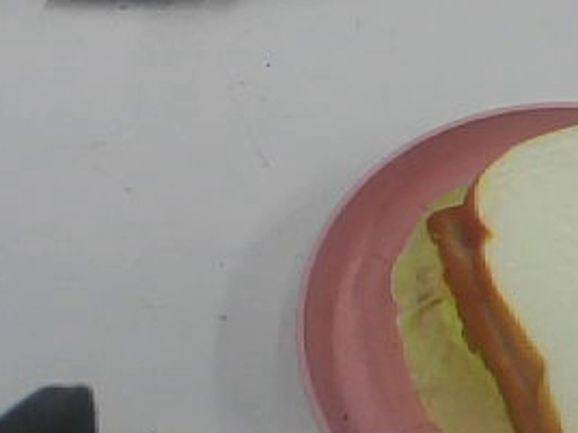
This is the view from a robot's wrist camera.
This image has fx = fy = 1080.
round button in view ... nope
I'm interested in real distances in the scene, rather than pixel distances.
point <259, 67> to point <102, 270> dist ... 13.0 cm
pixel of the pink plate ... <359, 354>
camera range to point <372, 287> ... 42.2 cm
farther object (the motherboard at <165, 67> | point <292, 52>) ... can't see any motherboard
